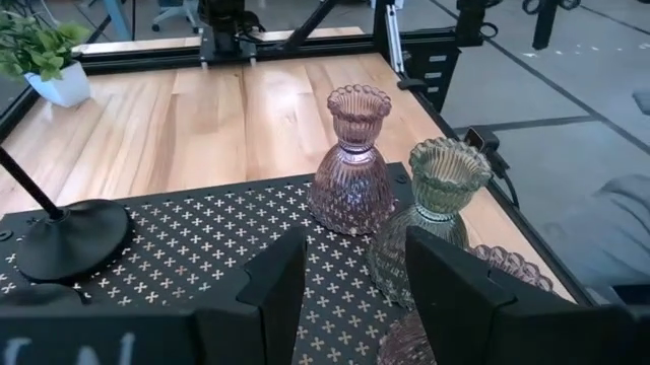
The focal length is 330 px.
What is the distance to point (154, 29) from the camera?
3.09 m

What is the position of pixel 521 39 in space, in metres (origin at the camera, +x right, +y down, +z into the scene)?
(1.876, -1.421, 3.153)

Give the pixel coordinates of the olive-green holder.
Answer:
(432,217)

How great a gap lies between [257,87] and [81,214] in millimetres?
508

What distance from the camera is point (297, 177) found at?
0.927 ft

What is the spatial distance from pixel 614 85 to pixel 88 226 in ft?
11.24

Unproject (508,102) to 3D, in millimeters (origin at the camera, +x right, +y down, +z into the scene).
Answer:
(1287, -590, 2327)

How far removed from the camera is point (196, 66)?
740mm

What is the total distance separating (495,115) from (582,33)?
211.3 cm

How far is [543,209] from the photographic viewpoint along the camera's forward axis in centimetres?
159.6

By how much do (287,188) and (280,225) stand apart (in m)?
0.04

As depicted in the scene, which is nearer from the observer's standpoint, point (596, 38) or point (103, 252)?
point (103, 252)

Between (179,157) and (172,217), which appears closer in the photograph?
(172,217)

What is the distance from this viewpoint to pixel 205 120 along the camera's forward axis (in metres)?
0.59

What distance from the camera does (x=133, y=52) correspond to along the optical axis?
0.76 meters

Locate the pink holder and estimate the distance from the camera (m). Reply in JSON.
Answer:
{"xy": [354, 163], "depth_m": 0.223}

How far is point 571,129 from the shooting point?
6.892 ft

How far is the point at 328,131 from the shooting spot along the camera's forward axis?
0.57 meters

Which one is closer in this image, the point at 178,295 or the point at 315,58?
the point at 178,295
